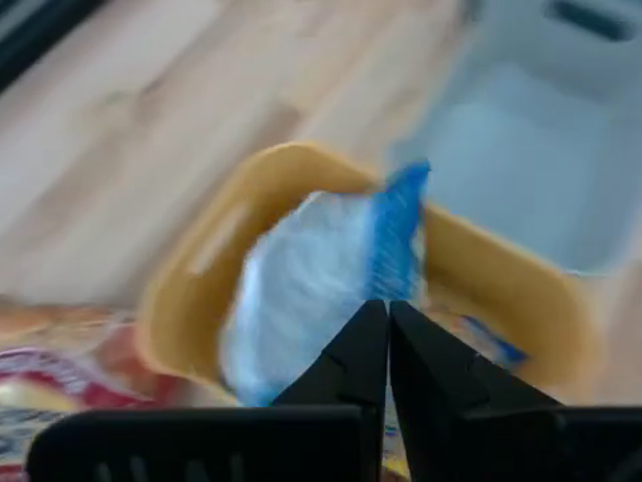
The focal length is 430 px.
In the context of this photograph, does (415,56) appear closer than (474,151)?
No

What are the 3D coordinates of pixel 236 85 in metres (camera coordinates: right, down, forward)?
(-0.072, -0.133, 0.376)

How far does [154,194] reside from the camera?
1.114 ft

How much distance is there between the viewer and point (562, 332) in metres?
0.230

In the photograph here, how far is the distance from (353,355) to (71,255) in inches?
12.30

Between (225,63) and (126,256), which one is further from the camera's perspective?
(225,63)

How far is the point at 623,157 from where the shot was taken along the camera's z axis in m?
0.332

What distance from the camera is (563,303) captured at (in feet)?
0.729

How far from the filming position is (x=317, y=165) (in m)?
0.273

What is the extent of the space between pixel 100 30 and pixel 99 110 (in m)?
0.091

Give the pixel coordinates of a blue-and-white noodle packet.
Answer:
(316, 276)

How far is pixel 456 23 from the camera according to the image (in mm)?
389

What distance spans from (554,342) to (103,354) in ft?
0.866

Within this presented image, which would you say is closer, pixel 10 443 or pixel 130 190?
pixel 10 443

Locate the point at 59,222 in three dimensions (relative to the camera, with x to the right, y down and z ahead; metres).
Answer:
(-0.195, -0.013, 0.334)

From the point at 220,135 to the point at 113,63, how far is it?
0.127 m

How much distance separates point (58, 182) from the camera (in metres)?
0.347

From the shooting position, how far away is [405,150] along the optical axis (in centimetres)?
34.3
